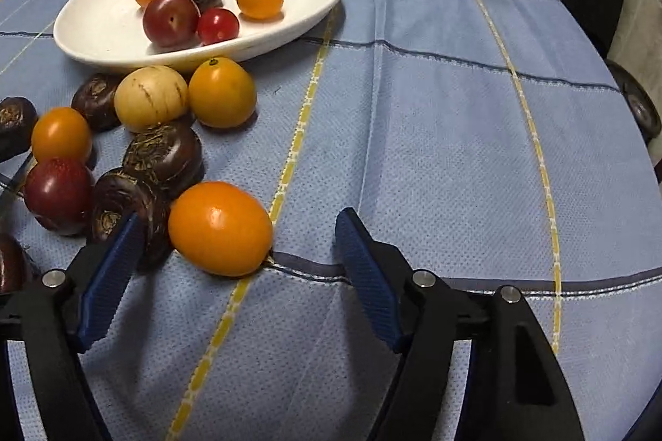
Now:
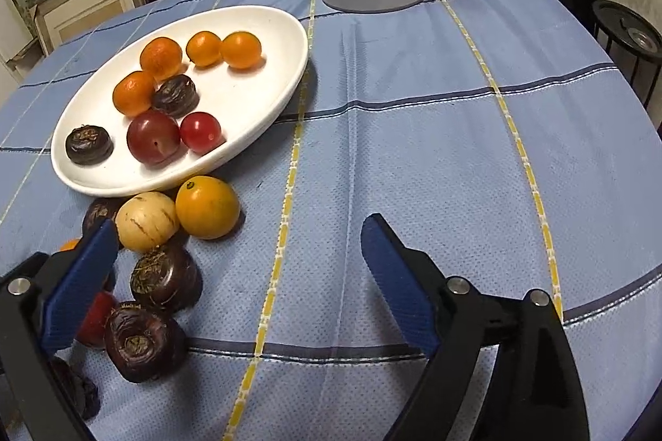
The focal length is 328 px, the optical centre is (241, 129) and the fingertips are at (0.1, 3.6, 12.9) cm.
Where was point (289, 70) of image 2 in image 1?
out of view
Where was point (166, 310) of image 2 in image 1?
[166, 190]
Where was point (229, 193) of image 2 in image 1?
[251, 83]
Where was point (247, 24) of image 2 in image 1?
out of view
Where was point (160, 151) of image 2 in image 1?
[175, 31]
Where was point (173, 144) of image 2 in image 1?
[188, 31]
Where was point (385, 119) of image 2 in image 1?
[408, 63]
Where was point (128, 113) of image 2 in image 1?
out of view
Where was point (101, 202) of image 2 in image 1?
[100, 77]
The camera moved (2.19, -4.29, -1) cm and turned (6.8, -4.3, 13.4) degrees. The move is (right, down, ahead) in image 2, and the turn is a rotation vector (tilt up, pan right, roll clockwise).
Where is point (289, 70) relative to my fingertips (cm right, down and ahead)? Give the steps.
Match in image 1: out of view, so can't triangulate
Depth by eye ≈ 25.6 cm
Right of the camera ≈ 3.9 cm
Down from the camera ≈ -4.7 cm
From the fingertips = (right, down, depth) − fingertips = (3.9, -4.7, 25.6) − (0.1, 3.6, 12.9) = (3.8, -8.3, 12.7) cm
If I closed now, would that point be between the fingertips? no
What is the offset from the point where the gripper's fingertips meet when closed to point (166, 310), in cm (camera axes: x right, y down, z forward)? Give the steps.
Match in image 1: (166, 190)
Lens distortion: too large to triangulate
Depth by eye ≈ 15.1 cm
Right of the camera ≈ -4.0 cm
Down from the camera ≈ 9.6 cm
From the fingertips = (right, down, depth) − fingertips = (-4.0, 9.6, 15.1) − (0.1, 3.6, 12.9) = (-4.1, 6.0, 2.2) cm
If I closed now, would that point be between the fingertips? no
